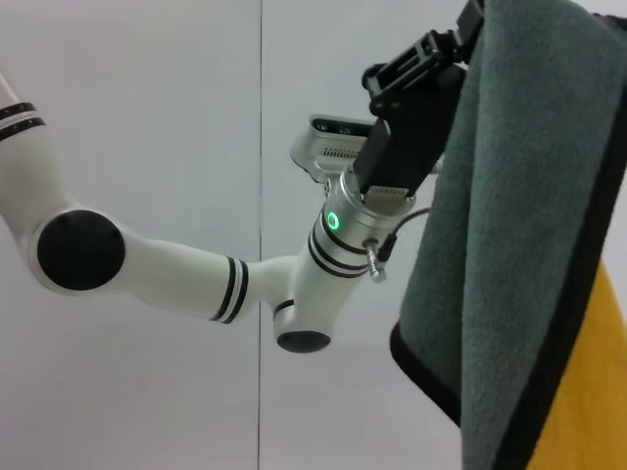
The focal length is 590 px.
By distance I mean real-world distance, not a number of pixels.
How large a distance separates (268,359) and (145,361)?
0.156m

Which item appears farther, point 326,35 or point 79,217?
point 326,35

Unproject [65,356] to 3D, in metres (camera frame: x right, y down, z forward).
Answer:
(-0.304, 0.144, 0.714)

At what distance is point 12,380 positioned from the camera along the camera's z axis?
2.275ft

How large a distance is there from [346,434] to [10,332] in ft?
1.424

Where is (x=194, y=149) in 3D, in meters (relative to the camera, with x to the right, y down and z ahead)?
(-0.170, -0.118, 0.803)

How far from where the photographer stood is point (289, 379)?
30.99 inches

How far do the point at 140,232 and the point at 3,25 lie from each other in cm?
30.7

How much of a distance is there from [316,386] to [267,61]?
1.512 feet

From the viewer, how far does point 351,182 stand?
42.2 cm

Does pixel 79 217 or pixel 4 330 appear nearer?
pixel 79 217

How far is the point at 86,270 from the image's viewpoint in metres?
0.439

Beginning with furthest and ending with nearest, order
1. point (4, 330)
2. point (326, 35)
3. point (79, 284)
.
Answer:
point (326, 35) → point (4, 330) → point (79, 284)

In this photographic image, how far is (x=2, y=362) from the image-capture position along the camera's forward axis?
27.29 inches

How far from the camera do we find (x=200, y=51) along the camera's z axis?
0.825 metres

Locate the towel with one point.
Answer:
[529,224]

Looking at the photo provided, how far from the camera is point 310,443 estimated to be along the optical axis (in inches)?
30.61

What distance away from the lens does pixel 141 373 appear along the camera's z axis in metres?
0.736
